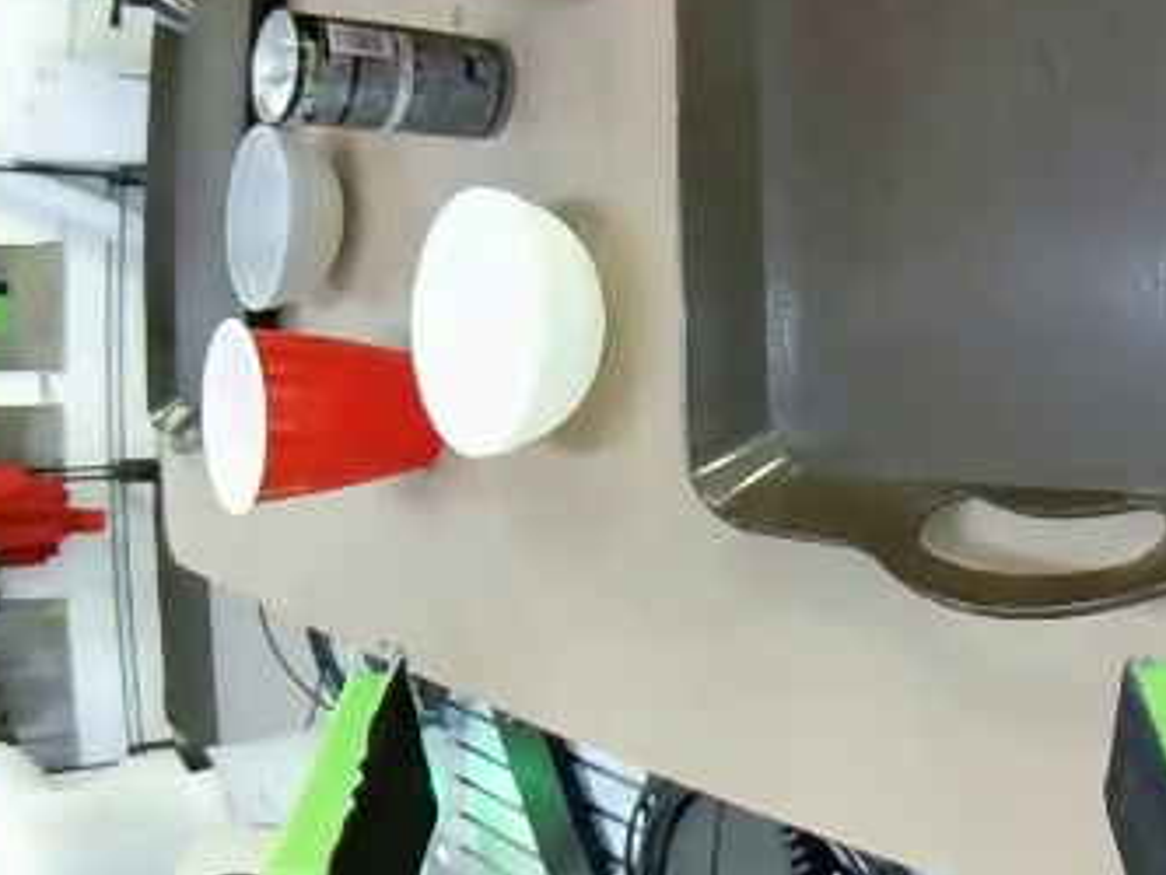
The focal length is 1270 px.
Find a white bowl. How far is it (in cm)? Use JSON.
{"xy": [505, 316], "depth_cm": 52.3}
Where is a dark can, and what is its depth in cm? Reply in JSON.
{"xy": [365, 75], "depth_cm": 54.6}
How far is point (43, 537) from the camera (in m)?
3.829
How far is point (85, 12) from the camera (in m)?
3.807
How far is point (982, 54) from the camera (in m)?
0.379
